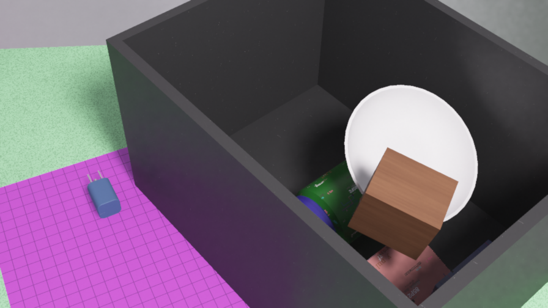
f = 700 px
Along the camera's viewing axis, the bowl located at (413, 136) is 74.5 centimetres out.
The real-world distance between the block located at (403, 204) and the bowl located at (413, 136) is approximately 15.8 centimetres.
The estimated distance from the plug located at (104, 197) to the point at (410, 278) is 34.9 centimetres.
